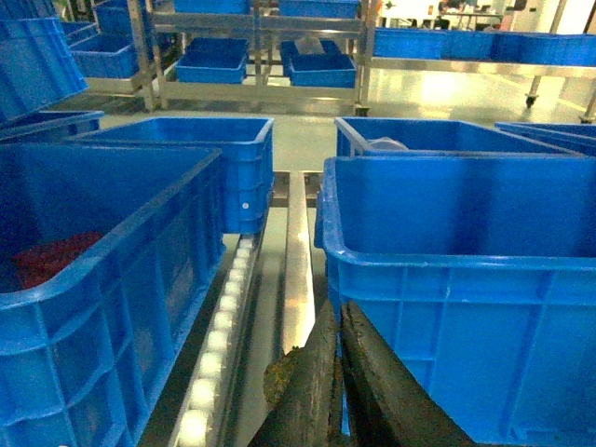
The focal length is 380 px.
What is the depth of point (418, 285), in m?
0.243
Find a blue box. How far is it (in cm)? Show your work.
Position in the image: (33, 48)
Endpoints: (39, 18), (43, 107)
Apparent size = √((43 - 39)² + (107 - 18)²) = 89 px
Physical size ≈ 19.9 cm
Distance from the camera = focal length × physical size / apparent size = 380 × 19.9 / 89 = 85.0 cm
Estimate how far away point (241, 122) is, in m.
0.985
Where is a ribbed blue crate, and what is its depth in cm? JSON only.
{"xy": [94, 337], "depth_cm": 23.2}
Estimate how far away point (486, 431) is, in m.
0.300
